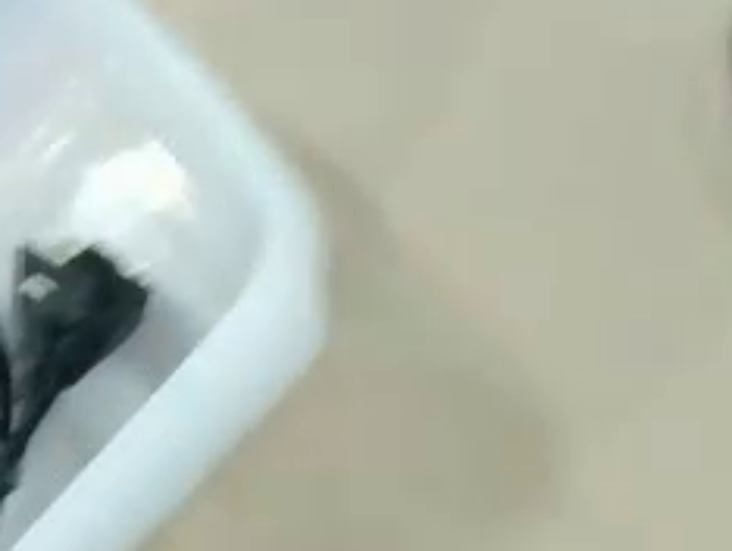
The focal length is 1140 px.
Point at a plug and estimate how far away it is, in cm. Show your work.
Location: (79, 302)
Endpoints: (81, 248), (81, 377)
Span in the image = 377 - 248 = 129 px
Physical span: about 4.7 cm
Distance from the camera = focal length * physical span / span in the image = 1140 * 4.7 / 129 = 41.5 cm
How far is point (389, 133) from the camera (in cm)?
43.3
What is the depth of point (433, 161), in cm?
42.9
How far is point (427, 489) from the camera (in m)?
0.414
